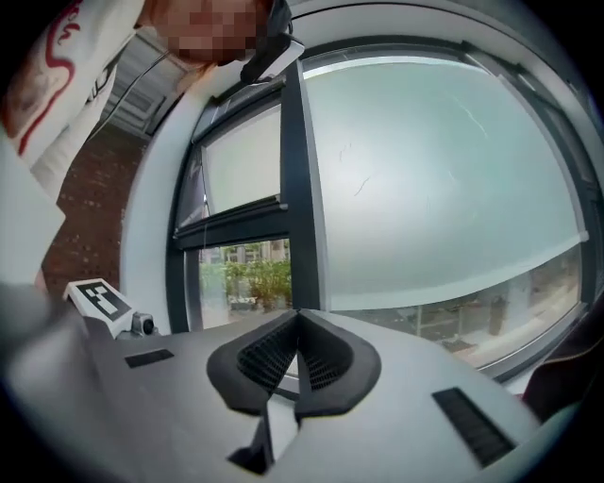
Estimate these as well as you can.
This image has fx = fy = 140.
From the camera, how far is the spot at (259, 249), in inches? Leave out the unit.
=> 22.9
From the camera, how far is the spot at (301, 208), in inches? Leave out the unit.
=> 16.1
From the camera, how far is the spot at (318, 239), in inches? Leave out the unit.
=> 15.5
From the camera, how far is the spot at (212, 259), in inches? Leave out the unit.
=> 27.7
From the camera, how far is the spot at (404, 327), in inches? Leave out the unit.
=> 14.0
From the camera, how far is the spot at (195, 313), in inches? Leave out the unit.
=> 28.9
